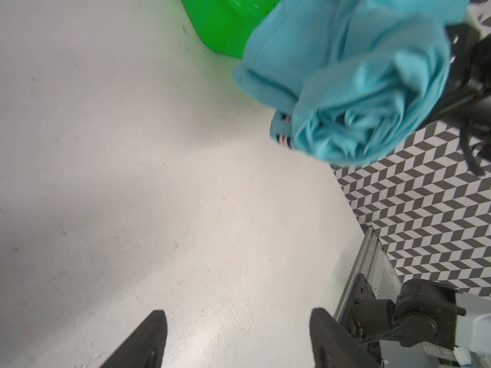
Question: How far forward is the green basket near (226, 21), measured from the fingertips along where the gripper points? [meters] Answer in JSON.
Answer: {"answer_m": 0.362}

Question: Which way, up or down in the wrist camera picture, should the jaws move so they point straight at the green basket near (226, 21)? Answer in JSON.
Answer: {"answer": "up"}

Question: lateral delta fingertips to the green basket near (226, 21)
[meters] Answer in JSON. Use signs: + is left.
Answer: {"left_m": -0.007}

